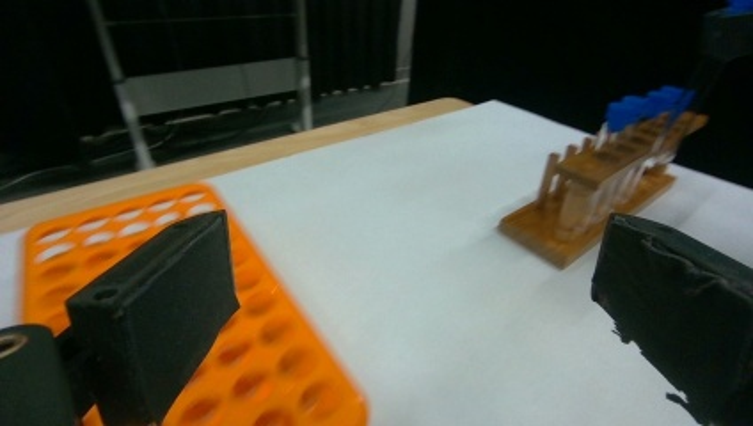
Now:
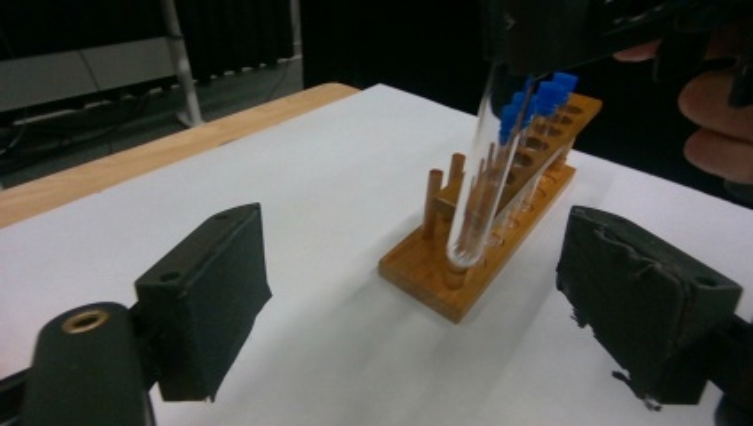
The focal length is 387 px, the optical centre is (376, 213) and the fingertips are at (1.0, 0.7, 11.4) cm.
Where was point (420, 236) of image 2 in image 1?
[534, 207]
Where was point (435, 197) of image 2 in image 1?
[559, 163]
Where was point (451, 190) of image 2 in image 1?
[571, 160]
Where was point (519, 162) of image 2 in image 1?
[623, 151]
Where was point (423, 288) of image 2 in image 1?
[534, 241]
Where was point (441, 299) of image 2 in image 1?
[549, 249]
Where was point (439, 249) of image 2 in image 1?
[549, 217]
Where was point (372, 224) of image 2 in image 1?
[491, 198]
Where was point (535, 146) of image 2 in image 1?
[639, 143]
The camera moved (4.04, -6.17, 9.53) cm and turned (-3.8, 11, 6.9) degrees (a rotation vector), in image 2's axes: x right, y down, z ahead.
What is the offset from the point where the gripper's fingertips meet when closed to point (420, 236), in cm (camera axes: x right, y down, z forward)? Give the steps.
In image 1: (534, 207)
Lens distortion: small
Without the rotation = (534, 207) rotated by (3.8, -11, -6.9) degrees = (450, 169)
Shift in y = 169 - 236 = -67 px
Pixels from centre = 169 - 213 = -44 px
Depth = (focal length * move down - pixels from centre * move ahead) / shift = (387 * (-6.17) - (-44) * 9.53) / (-67) = (-2387.79 - (-419.32)) / (-67) = -1968.47 / (-67) = 29.4 cm
Right of the camera = (x - centre x) * depth / focal length = (420 - 376) * 29.4 / 387 = 3.3 cm
Down from the camera = (y - centre y) * depth / focal length = (236 - 213) * 29.4 / 387 = 1.7 cm
From the fingertips = (right, down, depth) - fingertips = (3.3, 1.7, 29.4) - (1.0, 0.7, 11.4) = (2.3, 1.0, 18.0) cm
Between the fingers? no
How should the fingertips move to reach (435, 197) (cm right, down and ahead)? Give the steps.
In image 1: (559, 163)
Lens distortion: small
Without the rotation = (559, 163) rotated by (3.8, -11, -6.9) degrees = (468, 125)
Shift in y = 125 - 197 = -72 px
Pixels from centre = 125 - 213 = -88 px
Depth = (focal length * move down - pixels from centre * move ahead) / shift = (387 * (-6.17) - (-88) * 9.53) / (-72) = (-2387.79 - (-838.64)) / (-72) = -1549.15 / (-72) = 21.5 cm
Right of the camera = (x - centre x) * depth / focal length = (435 - 376) * 21.5 / 387 = 3.3 cm
Down from the camera = (y - centre y) * depth / focal length = (197 - 213) * 21.5 / 387 = -0.9 cm
From the fingertips = (right, down, depth) - fingertips = (3.3, -0.9, 21.5) - (1.0, 0.7, 11.4) = (2.3, -1.6, 10.1) cm
Between the fingers? no
